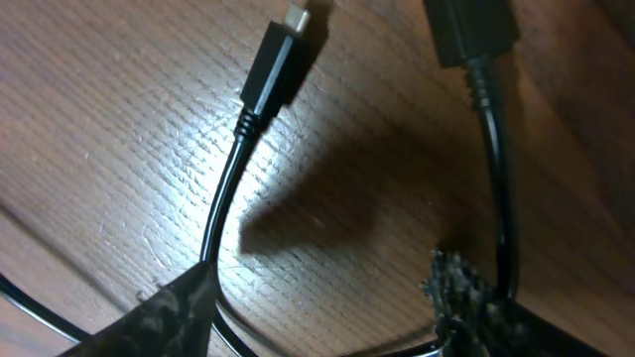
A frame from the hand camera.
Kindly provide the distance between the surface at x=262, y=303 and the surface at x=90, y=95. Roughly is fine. 0.09 metres.
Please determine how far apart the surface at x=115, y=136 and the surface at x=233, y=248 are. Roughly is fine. 0.05 metres.
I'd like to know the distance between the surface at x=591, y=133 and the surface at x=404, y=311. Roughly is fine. 0.07 metres.
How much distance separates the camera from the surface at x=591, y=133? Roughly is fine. 0.08 metres.
